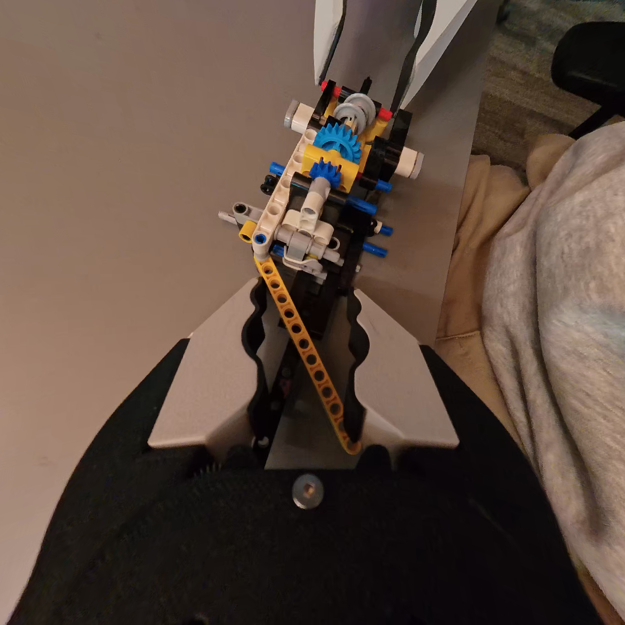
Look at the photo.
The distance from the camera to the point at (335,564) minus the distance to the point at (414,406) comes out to -1.1 in.
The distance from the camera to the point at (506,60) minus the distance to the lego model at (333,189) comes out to 44.9 in.
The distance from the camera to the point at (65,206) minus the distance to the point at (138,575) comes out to 4.2 in.
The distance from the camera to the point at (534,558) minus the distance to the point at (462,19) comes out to -3.4 in.
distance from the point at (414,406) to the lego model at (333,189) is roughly 3.5 in
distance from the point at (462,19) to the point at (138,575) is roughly 9.1 in
